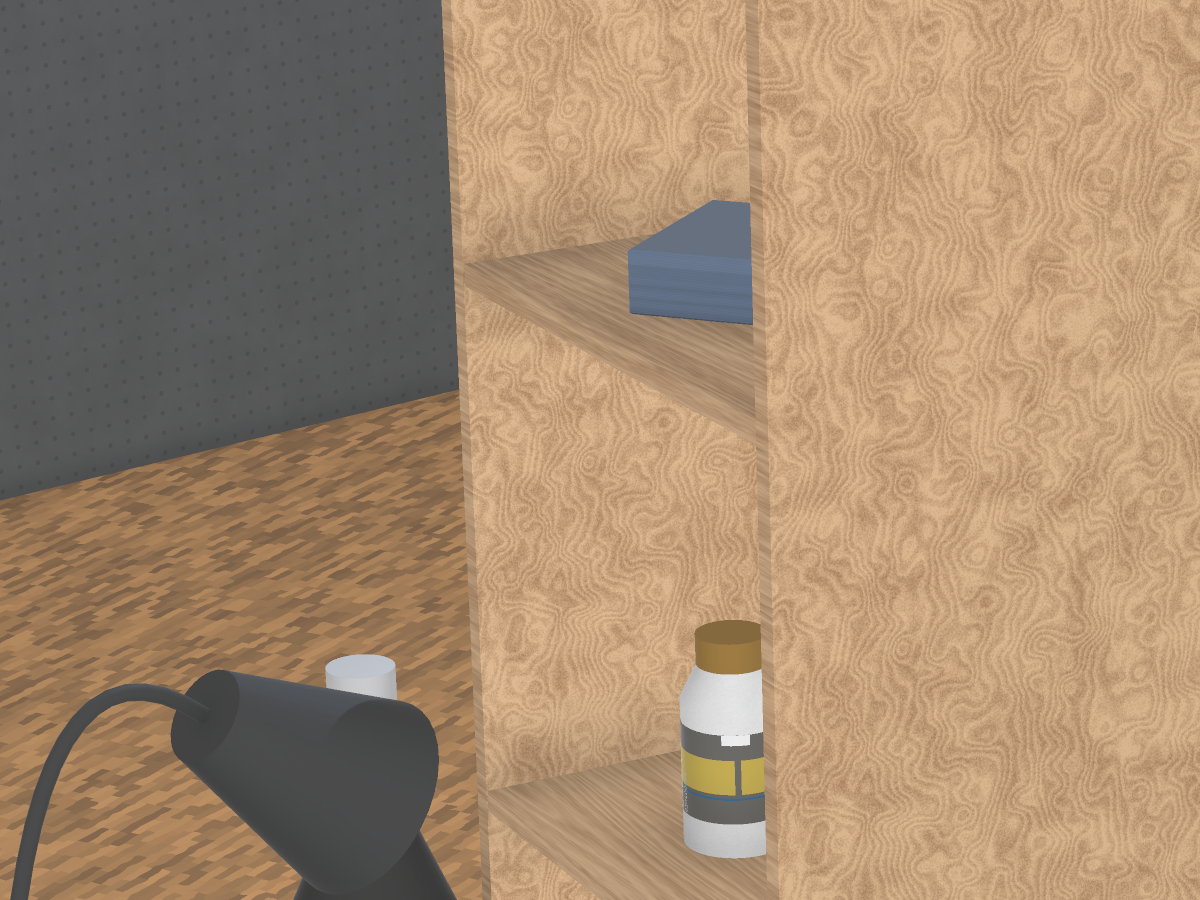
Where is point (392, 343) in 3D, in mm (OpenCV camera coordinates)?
(-258, -132, 5438)

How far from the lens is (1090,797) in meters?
1.689

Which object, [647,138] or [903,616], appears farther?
[647,138]

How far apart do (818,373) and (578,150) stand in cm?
27.2

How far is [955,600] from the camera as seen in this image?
163.8cm

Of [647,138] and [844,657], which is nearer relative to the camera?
[844,657]

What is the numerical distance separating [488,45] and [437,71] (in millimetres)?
3610

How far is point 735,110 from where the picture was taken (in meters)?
1.852

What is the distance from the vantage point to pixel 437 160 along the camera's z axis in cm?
541.7

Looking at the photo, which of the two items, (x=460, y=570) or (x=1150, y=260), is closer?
(x=1150, y=260)

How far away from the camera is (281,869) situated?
405.5 cm

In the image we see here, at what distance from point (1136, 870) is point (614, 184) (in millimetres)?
365

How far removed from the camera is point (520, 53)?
180.1 centimetres

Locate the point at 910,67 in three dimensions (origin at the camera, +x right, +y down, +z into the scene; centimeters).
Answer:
(11.1, -13.7, 156.9)

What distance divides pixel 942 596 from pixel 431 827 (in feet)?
8.330

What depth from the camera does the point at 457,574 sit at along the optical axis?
483.6 cm

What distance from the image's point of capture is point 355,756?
175.7cm
